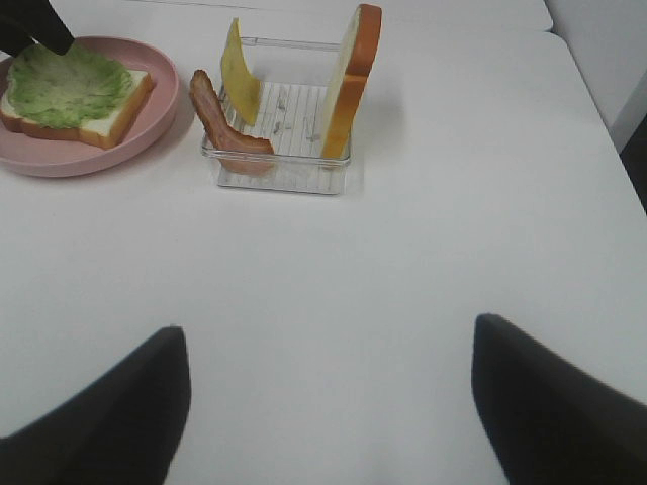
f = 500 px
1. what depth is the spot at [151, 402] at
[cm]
Approximately 9.6 centimeters.
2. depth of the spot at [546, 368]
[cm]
Roughly 9.1 centimeters from the viewpoint.
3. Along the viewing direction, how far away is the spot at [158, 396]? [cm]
It's about 9.9 centimeters away.
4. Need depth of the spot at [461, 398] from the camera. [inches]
The spot at [461, 398] sits about 14.1 inches away.
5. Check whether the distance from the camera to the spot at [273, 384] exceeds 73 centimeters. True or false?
false
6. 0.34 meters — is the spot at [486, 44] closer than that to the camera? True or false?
false
